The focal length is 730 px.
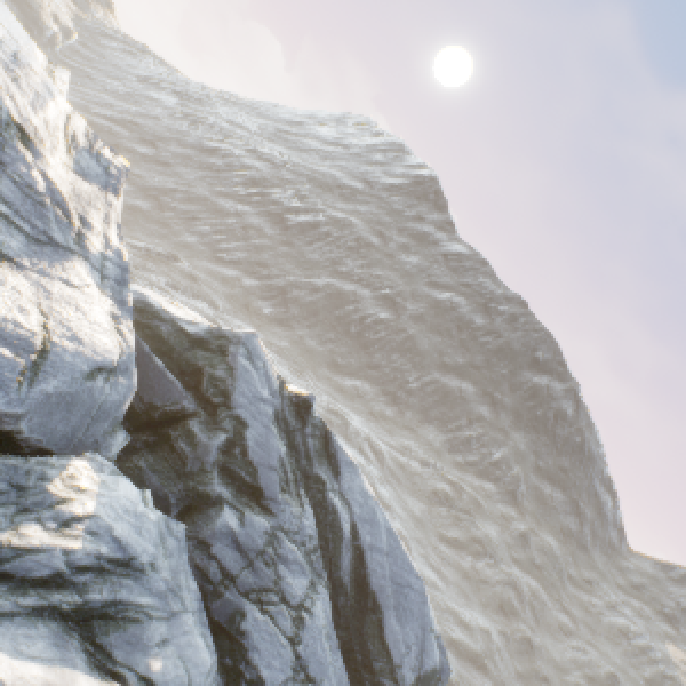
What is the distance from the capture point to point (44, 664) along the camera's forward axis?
10541 millimetres

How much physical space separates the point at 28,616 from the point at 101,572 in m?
1.67

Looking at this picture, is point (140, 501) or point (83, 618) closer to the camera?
point (83, 618)

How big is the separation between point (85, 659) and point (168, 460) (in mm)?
7978

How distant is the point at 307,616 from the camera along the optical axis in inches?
723

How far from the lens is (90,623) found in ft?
39.4

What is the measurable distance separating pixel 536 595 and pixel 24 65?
71332 millimetres

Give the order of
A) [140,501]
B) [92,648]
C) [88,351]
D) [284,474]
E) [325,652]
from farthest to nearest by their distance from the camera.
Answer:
[284,474], [325,652], [140,501], [88,351], [92,648]

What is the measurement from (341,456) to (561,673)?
176ft

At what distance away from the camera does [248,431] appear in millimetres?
19943

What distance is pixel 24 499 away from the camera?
1230 cm

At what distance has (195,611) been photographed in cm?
1432

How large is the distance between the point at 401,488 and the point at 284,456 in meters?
50.0

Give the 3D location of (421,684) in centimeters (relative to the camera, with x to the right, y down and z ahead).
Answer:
(230, 1015, 2234)

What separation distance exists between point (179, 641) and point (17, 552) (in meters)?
3.59

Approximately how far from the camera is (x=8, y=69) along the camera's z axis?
1528cm

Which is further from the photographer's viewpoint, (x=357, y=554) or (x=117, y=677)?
(x=357, y=554)

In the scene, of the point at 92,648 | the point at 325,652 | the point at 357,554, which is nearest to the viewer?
the point at 92,648

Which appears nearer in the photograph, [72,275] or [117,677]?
[117,677]

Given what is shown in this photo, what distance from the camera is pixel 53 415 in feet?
42.0

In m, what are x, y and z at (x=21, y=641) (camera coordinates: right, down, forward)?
(-4.59, 4.23, 10.54)

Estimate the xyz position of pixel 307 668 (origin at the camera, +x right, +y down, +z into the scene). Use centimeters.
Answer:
(-87, 759, 1746)

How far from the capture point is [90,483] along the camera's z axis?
13.9 meters
